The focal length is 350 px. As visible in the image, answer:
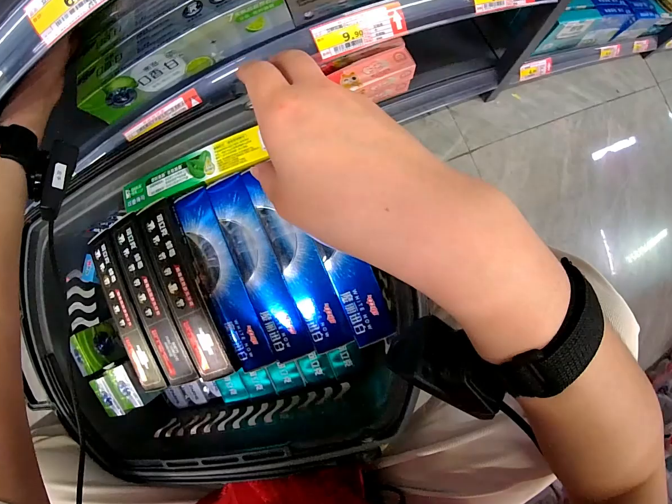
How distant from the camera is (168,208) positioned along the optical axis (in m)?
0.303

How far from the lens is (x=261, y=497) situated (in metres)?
0.286

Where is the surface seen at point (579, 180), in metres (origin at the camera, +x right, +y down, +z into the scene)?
(0.576, -0.162, 0.652)

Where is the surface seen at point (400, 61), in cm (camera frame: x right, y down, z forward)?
(10.2, -28.7, 46.0)

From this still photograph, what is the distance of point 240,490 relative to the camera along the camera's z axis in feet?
1.025

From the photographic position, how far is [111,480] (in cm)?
29.5

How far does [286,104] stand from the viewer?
136 mm

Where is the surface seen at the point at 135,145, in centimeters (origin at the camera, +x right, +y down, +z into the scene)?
(-21.0, -11.3, 30.8)

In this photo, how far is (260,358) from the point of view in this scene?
0.307 meters

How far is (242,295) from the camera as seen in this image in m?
0.306

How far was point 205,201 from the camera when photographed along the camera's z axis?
307 millimetres

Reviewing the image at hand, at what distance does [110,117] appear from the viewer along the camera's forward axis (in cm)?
28.8

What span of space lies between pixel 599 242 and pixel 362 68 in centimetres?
67.4

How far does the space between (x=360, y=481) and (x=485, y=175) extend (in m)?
0.599
